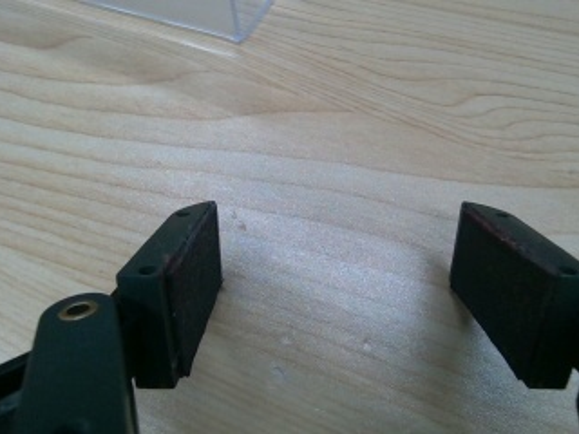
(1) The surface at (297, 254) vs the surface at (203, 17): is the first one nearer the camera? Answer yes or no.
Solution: Yes
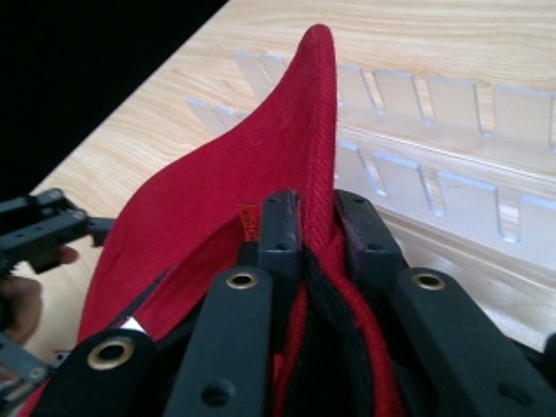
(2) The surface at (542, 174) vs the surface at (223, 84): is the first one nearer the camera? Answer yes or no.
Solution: Yes
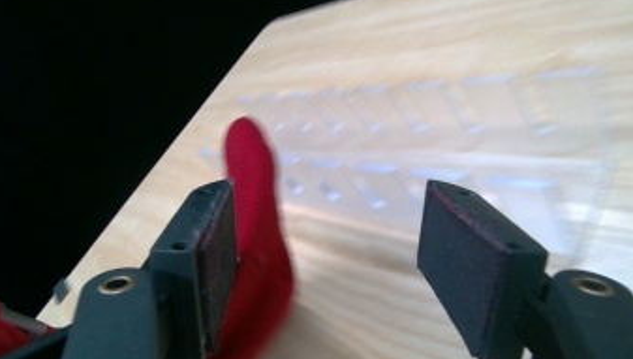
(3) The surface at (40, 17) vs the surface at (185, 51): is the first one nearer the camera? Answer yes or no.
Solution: Yes
